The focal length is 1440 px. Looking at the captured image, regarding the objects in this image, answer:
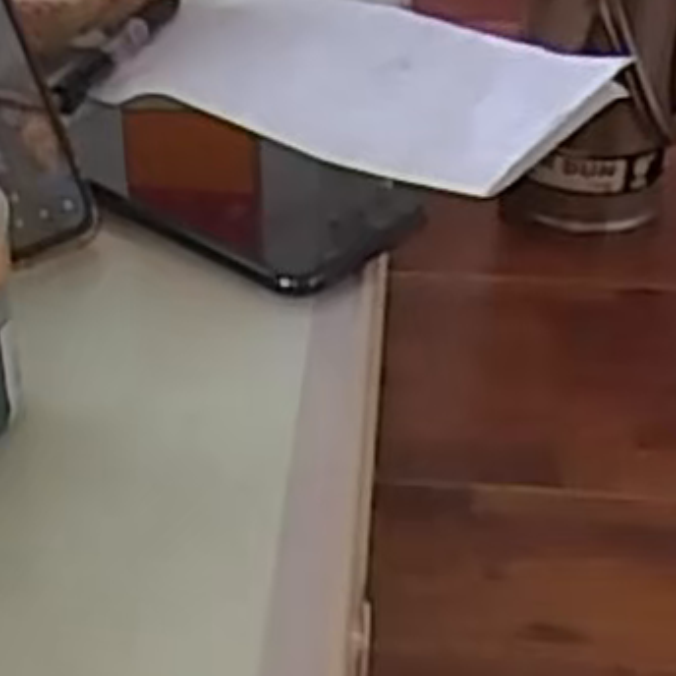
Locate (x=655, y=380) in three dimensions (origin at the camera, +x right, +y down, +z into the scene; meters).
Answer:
(0.263, 0.036, 1.244)

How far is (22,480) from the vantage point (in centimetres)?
40.9

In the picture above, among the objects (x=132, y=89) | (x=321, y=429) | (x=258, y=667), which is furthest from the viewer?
(x=132, y=89)

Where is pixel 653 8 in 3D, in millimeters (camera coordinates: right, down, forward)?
(267, -281, 1289)

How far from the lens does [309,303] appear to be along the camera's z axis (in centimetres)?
49.2

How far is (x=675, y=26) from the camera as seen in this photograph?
1313 mm

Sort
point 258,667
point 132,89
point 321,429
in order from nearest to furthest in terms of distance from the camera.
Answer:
point 258,667
point 321,429
point 132,89

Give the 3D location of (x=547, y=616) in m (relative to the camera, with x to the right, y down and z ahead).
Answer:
(0.144, 0.193, 1.015)

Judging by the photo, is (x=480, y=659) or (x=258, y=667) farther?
(x=480, y=659)

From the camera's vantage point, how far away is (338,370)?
47.7cm

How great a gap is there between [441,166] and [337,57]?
4.59 inches

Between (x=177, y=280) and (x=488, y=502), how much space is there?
642 mm

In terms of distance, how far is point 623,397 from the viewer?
1.222 meters

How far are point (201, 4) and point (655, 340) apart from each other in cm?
69.3

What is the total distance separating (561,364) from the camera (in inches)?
49.49

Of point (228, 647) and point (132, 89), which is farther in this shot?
point (132, 89)

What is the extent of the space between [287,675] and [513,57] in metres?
0.383

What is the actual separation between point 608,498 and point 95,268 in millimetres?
694

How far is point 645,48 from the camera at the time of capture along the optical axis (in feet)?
4.297

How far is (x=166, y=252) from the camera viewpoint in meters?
0.516

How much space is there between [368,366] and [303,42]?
0.768 feet

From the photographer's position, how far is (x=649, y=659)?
0.992m
